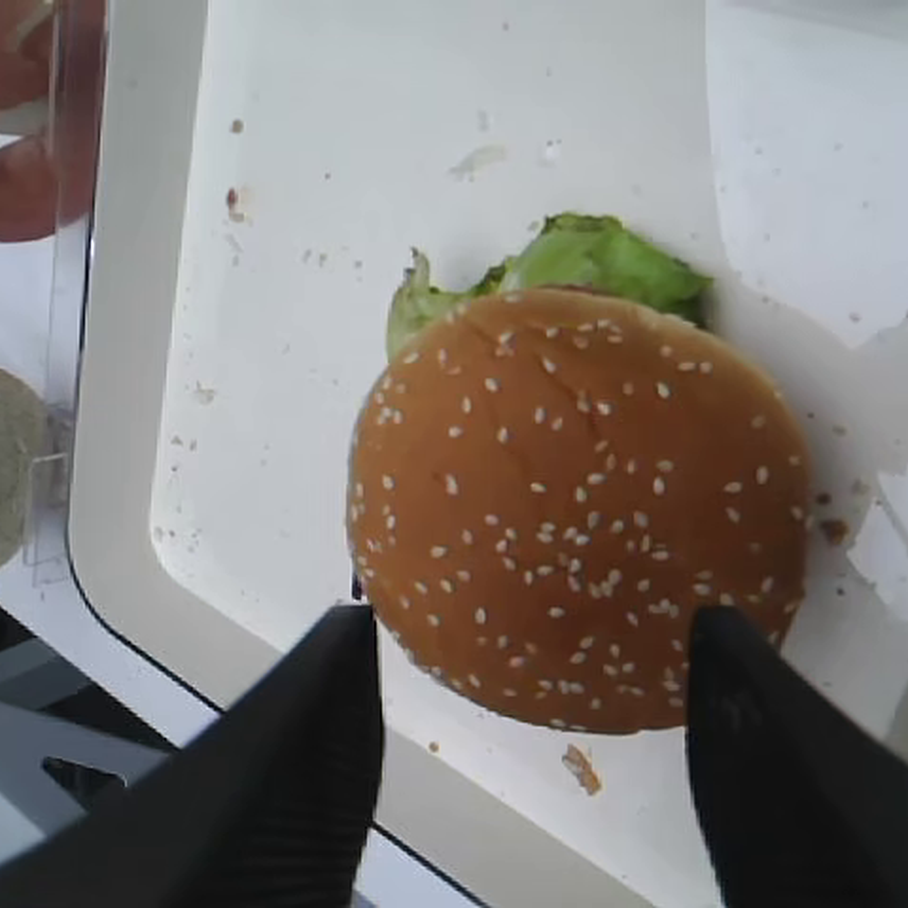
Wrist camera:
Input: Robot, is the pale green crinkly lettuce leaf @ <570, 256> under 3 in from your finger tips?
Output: No
